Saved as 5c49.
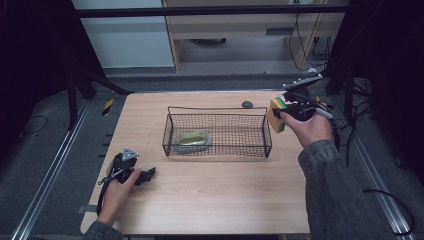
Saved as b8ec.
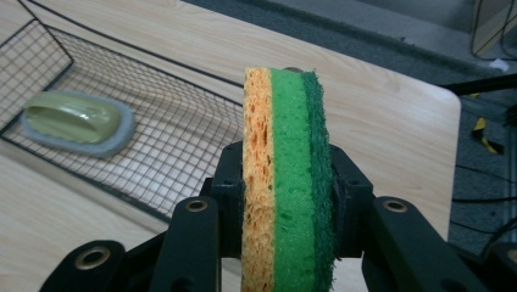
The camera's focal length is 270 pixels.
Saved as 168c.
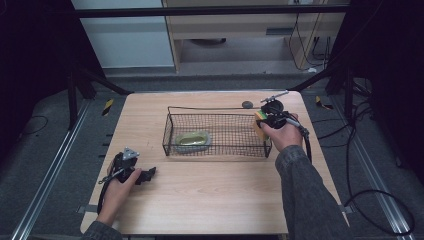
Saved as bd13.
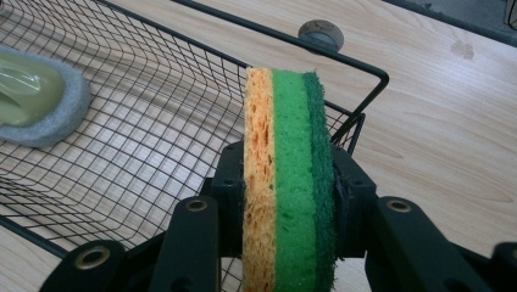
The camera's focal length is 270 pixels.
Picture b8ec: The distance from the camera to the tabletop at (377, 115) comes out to 386 mm.
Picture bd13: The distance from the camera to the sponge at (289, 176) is 76 mm.
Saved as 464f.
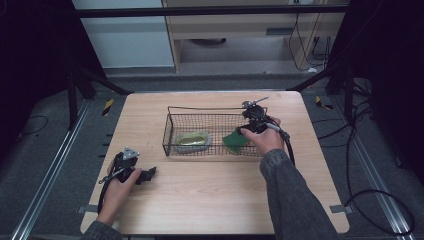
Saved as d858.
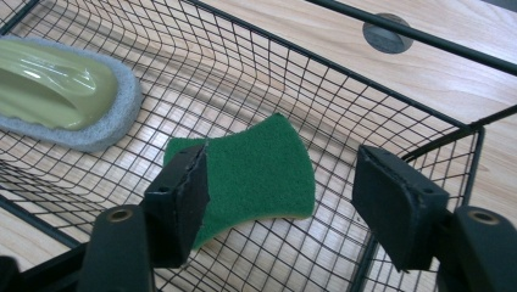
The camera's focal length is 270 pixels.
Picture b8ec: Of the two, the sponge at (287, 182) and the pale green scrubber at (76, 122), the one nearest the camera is the sponge.
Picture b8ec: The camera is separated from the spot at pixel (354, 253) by 77 mm.
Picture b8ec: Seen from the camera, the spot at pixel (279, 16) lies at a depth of 1392 mm.
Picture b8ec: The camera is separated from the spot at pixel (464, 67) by 1275 mm.
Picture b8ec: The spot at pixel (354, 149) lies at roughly 361 mm from the camera.
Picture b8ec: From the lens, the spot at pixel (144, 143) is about 350 mm away.
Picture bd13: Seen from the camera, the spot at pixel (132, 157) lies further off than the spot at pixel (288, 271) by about 157 mm.
